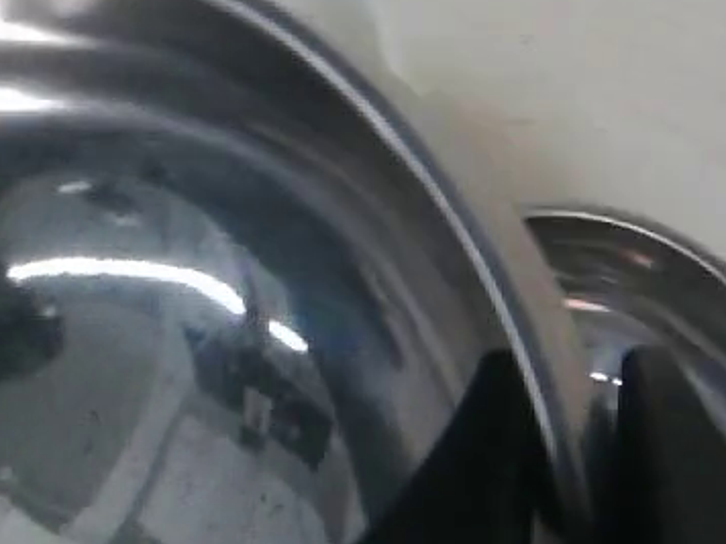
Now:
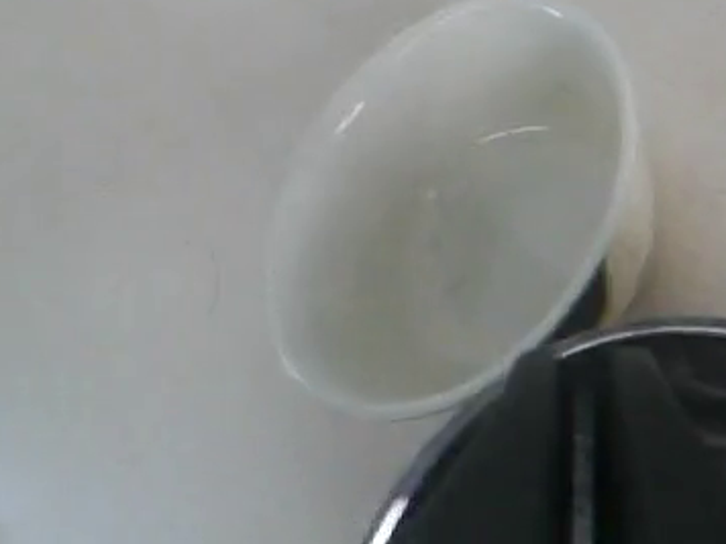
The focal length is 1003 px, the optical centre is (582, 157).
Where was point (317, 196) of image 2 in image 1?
hidden
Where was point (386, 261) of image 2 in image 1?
hidden
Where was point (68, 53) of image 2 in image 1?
out of view
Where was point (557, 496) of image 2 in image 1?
on the gripper
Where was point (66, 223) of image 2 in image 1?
out of view
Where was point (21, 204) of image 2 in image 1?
out of view
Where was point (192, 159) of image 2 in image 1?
out of view
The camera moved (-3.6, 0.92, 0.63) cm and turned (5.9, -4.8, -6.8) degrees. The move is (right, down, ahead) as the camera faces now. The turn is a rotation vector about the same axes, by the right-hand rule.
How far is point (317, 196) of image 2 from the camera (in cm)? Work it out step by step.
Same point in image 1: hidden, so can't triangulate
Depth ≈ 30.5 cm
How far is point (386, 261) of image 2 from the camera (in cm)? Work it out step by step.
Same point in image 1: hidden, so can't triangulate
Depth ≈ 31.9 cm
